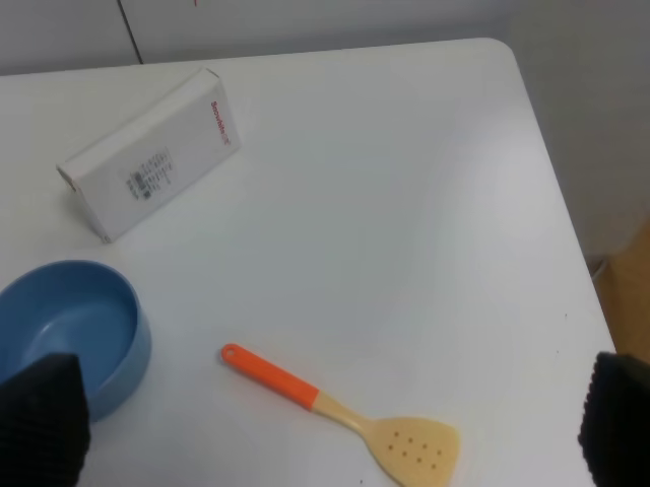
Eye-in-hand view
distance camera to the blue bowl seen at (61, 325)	47.8 cm
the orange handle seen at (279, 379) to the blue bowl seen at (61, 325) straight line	17.8 cm
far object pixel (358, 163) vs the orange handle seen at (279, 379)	pixel (358, 163)
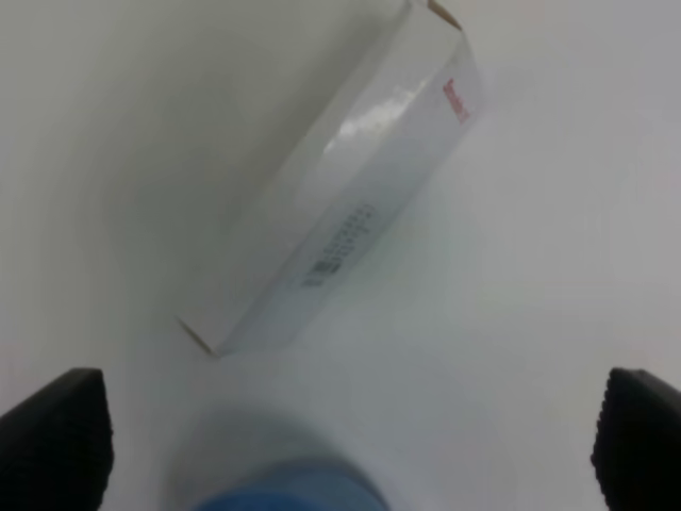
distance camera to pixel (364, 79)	22.7 cm
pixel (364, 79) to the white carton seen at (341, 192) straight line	4.0 cm
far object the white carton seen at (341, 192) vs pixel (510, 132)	pixel (510, 132)
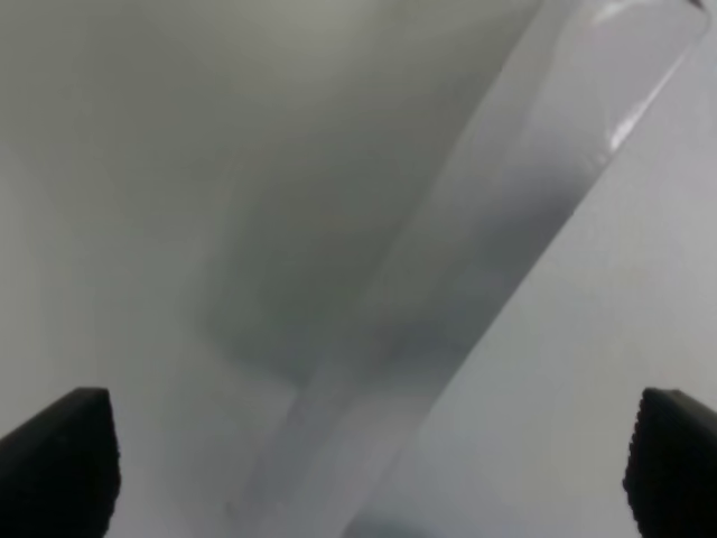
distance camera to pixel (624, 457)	22.0 cm
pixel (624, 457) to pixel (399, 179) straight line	11.4 cm
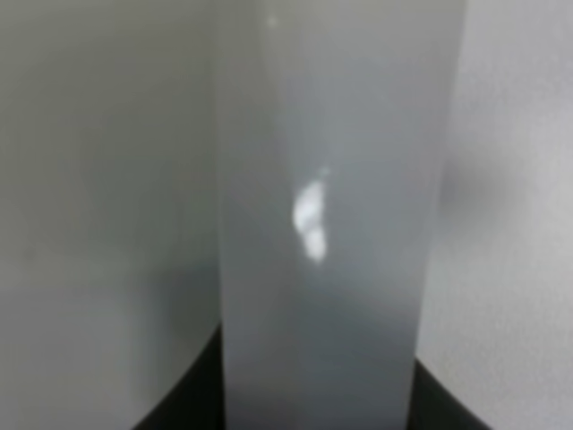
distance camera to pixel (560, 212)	13.6 cm
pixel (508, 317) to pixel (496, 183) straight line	3.7 cm
